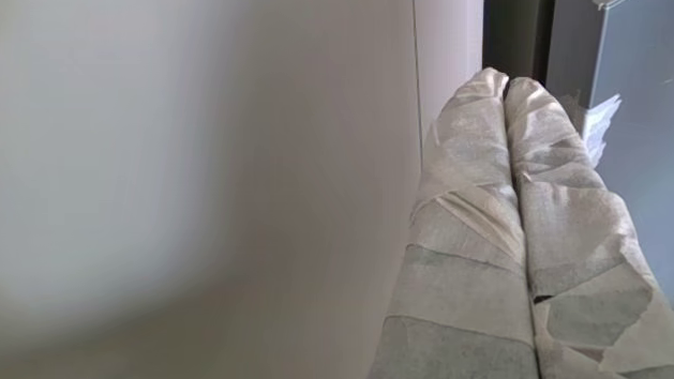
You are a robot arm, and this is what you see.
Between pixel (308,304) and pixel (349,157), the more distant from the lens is pixel (308,304).
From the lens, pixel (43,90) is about 36.6 centimetres away.
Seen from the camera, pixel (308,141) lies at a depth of 50.0 centimetres.
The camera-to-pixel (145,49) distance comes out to 38.2 centimetres.
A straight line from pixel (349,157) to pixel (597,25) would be 20.8 centimetres long.
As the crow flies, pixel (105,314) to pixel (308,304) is 18.9 centimetres.
